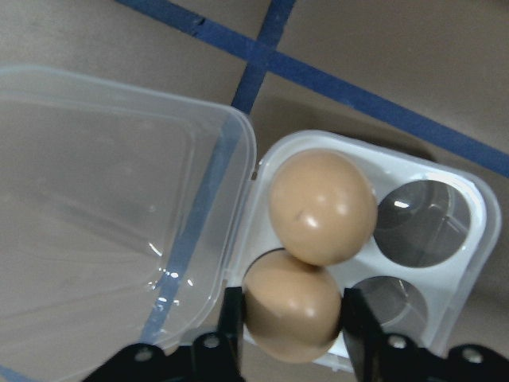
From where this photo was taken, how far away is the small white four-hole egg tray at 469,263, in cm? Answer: About 15.9 centimeters.
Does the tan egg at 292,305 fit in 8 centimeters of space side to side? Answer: Yes.
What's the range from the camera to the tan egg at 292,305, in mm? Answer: About 136 millimeters.
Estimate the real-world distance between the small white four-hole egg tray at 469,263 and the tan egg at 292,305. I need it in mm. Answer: About 82 millimeters.
